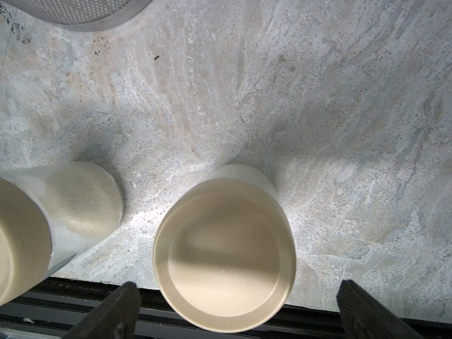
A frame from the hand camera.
What depth would a depth sensor at the camera report for the jar at pixel (25, 218)?

12.6 cm

You're trying to reach the jar at pixel (25, 218). Move left or right?

left

In this wrist-cam shot, should you move up or down to point straight at the jar at pixel (25, 218)?

up

